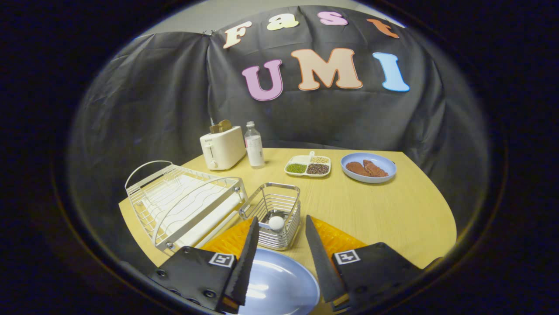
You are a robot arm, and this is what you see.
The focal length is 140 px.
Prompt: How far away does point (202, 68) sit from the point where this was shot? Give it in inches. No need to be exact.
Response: ~29 inches.

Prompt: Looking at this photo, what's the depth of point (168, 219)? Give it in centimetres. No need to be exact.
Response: ~29 centimetres.

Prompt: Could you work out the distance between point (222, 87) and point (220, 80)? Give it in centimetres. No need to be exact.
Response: ~8 centimetres.

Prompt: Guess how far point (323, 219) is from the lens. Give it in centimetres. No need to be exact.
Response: ~28 centimetres.

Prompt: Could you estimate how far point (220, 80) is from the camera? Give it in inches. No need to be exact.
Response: ~32 inches.

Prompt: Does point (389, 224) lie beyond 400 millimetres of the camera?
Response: Nope.

